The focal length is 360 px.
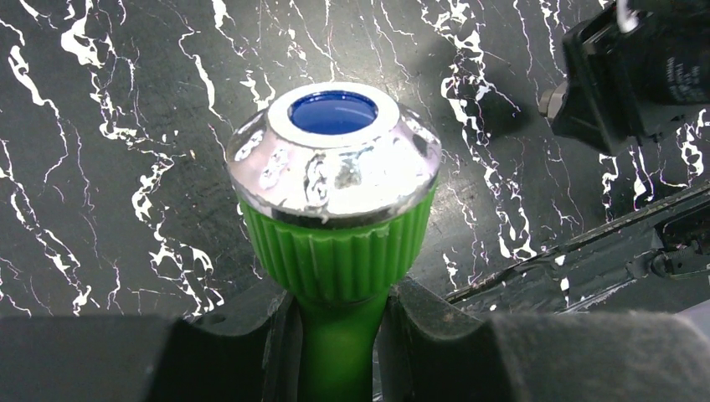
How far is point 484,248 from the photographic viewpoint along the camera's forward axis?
0.390 meters

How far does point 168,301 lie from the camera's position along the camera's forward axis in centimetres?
34.8

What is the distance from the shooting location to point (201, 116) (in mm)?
336

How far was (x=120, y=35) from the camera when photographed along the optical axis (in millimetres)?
320

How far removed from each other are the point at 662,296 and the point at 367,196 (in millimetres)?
533

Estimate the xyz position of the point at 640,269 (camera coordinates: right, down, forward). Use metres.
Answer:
(0.346, 0.077, 0.422)

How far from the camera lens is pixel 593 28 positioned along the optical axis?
0.229 metres

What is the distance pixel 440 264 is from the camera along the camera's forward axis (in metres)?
0.384

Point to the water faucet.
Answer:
(335, 167)

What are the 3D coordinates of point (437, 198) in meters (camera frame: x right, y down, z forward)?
(0.093, -0.007, 0.377)

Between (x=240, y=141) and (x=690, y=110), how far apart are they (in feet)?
1.035

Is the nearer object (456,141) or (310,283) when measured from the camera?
(310,283)

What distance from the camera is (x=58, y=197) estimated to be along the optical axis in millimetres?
325

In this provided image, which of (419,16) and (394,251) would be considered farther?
(419,16)

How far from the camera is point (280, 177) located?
6.4 centimetres

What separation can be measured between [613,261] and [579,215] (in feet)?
0.244

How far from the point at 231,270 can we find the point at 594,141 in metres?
0.337

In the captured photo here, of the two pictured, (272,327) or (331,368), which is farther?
(331,368)
